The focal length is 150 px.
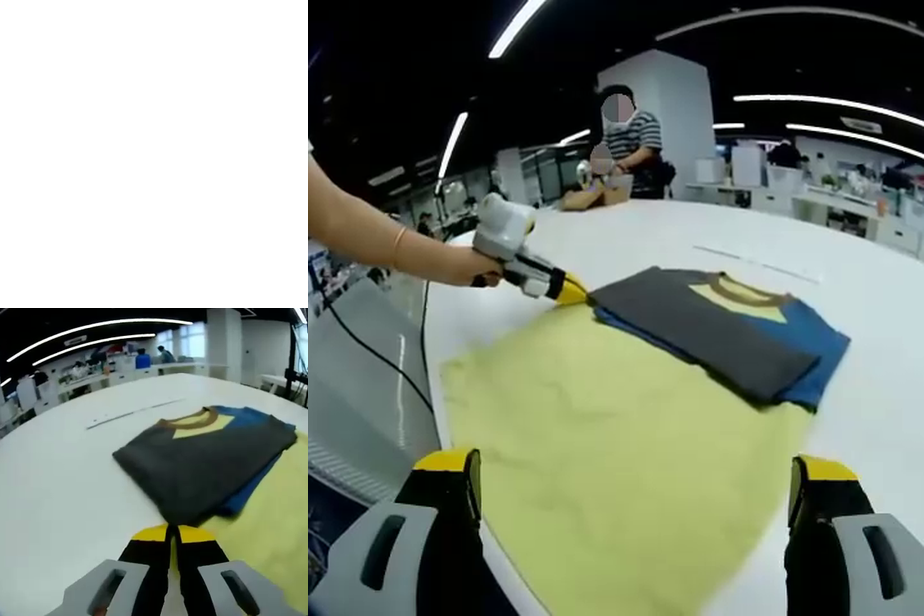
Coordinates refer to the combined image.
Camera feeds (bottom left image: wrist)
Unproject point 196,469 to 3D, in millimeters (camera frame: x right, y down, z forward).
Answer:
(49, 9, 171)

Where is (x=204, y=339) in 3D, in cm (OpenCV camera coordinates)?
(140.7, -383.5, 337.0)

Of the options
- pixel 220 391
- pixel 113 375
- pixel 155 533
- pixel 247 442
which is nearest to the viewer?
pixel 155 533

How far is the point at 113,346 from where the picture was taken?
456.3cm

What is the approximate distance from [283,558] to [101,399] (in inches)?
27.04

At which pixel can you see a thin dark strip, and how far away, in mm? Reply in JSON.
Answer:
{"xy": [134, 412], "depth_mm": 370}

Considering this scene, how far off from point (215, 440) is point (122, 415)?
0.803 feet

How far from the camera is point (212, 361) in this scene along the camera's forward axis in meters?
3.41

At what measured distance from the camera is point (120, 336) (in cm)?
435.6

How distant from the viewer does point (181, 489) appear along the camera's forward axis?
14.8 cm

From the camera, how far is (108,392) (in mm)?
656

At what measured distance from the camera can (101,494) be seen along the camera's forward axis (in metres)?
0.17

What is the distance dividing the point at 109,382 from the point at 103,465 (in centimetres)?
216.3

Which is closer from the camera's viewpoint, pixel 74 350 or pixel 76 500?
pixel 76 500

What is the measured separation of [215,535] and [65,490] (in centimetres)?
19.1

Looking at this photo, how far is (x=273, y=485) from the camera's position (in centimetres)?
13.8

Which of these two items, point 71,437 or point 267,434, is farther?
point 71,437

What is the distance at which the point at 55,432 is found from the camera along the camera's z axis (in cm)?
36.7
